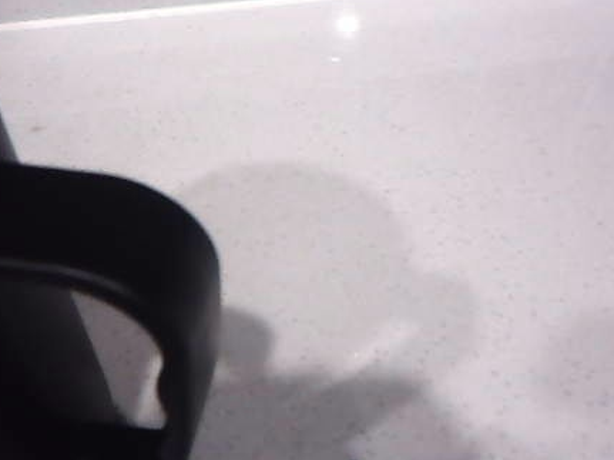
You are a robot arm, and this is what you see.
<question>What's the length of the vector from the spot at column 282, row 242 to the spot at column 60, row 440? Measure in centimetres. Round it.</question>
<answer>approximately 11 cm</answer>
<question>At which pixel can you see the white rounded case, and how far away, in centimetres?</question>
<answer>white rounded case not visible</answer>
